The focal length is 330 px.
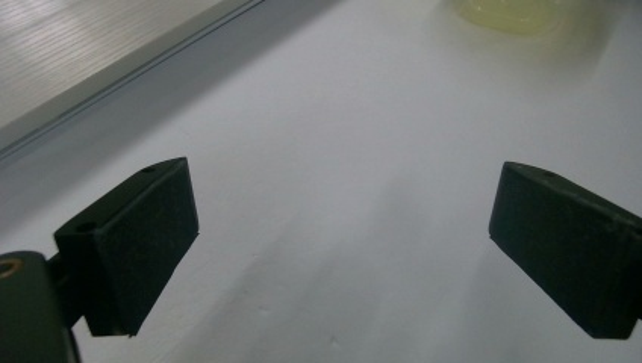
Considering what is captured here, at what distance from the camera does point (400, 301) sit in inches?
4.93

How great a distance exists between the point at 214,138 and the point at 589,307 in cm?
15.5

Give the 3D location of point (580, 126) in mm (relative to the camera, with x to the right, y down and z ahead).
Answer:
(139, -30, 175)

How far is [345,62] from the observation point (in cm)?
19.9

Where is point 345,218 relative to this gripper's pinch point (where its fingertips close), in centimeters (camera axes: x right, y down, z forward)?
(0.1, 1.4, 3.2)

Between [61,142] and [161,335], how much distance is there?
0.374ft

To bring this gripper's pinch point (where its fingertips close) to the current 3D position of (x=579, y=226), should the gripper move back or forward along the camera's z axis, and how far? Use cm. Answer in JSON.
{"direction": "back", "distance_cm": 4.5}

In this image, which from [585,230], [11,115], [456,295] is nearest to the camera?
[585,230]

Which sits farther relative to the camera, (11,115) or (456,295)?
(11,115)

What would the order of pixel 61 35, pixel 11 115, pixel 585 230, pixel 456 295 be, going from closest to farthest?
1. pixel 585 230
2. pixel 456 295
3. pixel 11 115
4. pixel 61 35

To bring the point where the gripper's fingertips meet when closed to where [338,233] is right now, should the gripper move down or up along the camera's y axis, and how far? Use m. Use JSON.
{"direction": "down", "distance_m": 0.020}

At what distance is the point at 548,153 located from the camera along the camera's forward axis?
16.5 cm

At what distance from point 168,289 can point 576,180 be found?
188 millimetres

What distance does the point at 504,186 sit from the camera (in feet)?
0.277

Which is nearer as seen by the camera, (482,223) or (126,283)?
(126,283)

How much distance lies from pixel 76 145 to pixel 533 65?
0.858ft

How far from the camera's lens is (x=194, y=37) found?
0.666ft

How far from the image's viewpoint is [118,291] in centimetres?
6.5

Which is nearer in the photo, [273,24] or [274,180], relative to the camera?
[274,180]

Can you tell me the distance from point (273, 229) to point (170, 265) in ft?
0.198

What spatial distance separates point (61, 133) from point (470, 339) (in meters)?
0.209

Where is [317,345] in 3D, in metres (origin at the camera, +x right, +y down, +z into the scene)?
(-0.001, 0.058, 0.117)

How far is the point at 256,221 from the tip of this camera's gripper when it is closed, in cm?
5.1

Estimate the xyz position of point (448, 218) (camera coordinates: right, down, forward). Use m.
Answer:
(0.056, 0.016, 0.145)

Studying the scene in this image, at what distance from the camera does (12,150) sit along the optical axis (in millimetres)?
157

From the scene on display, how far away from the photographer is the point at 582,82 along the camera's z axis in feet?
0.636

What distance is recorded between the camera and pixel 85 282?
6.3 cm
